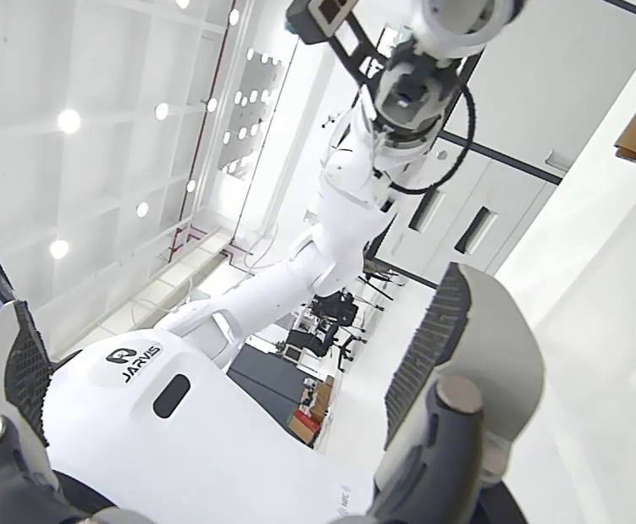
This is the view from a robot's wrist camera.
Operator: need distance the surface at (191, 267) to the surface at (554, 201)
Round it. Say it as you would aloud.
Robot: twenty-three feet
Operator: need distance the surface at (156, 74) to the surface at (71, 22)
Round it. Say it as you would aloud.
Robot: five feet
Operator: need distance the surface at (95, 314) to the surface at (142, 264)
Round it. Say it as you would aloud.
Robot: four feet
